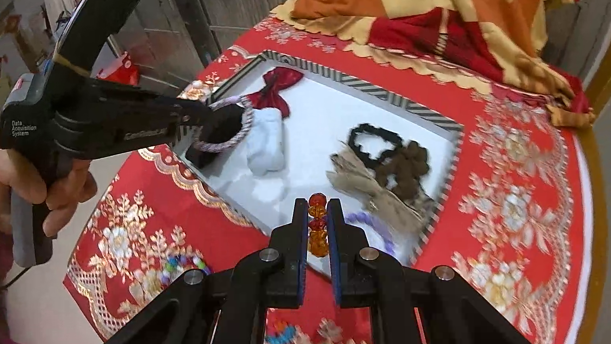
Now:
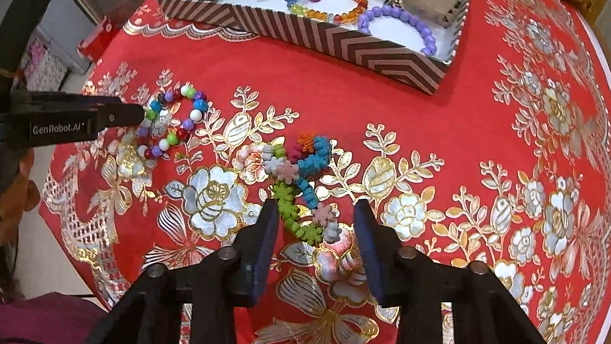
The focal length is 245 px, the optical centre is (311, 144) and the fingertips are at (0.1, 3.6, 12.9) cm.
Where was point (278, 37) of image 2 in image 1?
[267, 236]
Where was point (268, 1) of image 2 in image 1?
[264, 181]
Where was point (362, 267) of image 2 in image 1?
out of view
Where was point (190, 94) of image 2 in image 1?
[201, 267]
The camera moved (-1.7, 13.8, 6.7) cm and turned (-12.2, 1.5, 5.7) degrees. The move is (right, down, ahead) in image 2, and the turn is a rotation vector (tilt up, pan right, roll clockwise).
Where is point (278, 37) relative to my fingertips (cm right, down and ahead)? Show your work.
Same point in image 1: (267, 236)
Lens distortion: too large to triangulate
Depth by eye ~ 19.2 cm
Right of the camera ~ -2.8 cm
Down from the camera ~ -9.0 cm
Offset = (right, down, depth) - fingertips = (-2.8, -9.0, 19.2) - (0.1, 3.6, 12.9) = (-2.9, -12.6, 6.3) cm
Between the fingers? no
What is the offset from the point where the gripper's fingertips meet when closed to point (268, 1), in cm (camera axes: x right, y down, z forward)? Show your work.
Same point in image 1: (264, 181)
Lens distortion: too large to triangulate
Depth by eye ~ 22.3 cm
Right of the camera ~ -4.5 cm
Down from the camera ~ -15.0 cm
Offset = (right, down, depth) - fingertips = (-4.5, -15.0, 22.3) - (0.1, 3.6, 12.9) = (-4.6, -18.6, 9.4) cm
Between the fingers? no
